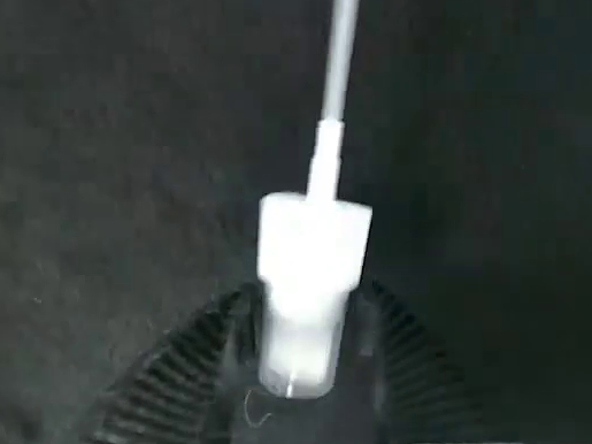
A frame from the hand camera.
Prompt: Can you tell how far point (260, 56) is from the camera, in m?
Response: 0.134 meters

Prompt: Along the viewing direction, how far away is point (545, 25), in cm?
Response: 12.4 centimeters

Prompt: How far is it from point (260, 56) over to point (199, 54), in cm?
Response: 1.6 centimeters

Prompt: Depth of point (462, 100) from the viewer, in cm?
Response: 12.9 centimeters

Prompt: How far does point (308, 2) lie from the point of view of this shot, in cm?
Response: 13.0 centimeters

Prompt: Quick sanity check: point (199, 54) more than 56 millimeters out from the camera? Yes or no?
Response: Yes

